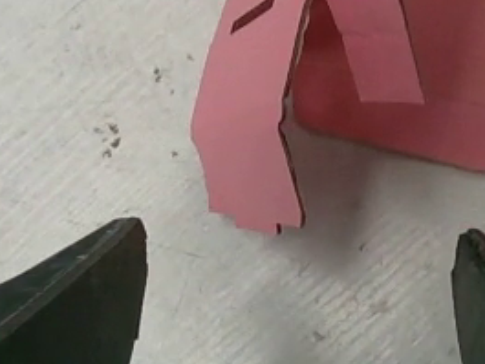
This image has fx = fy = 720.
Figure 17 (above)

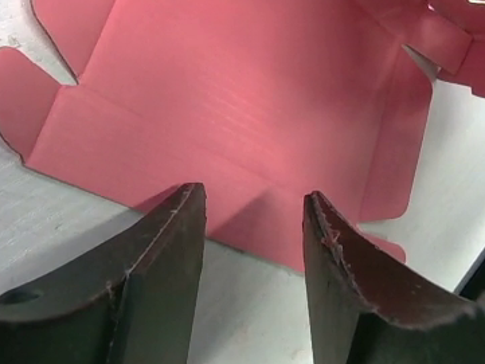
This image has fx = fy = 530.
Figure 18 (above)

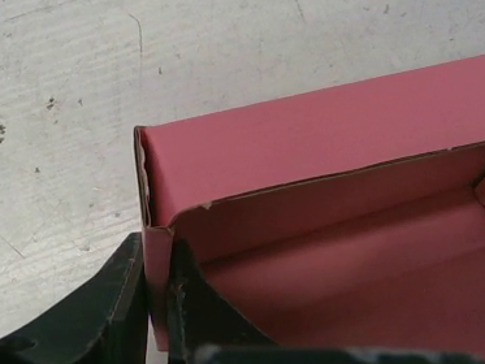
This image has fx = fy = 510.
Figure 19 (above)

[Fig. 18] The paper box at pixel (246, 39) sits 16.7 cm from the camera.
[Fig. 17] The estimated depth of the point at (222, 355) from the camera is 20.9 cm.
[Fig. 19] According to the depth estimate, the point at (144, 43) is 21.0 cm from the camera.
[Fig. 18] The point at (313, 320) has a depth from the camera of 11.6 cm.
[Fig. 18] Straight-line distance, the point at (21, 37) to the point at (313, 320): 9.5 cm.
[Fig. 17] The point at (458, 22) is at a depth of 21.6 cm.
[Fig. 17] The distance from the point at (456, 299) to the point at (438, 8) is 11.2 cm.
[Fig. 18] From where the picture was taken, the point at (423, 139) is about 22.9 cm away.
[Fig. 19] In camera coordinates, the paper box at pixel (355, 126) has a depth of 11.0 cm.
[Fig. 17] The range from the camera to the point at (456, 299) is 14.0 cm.
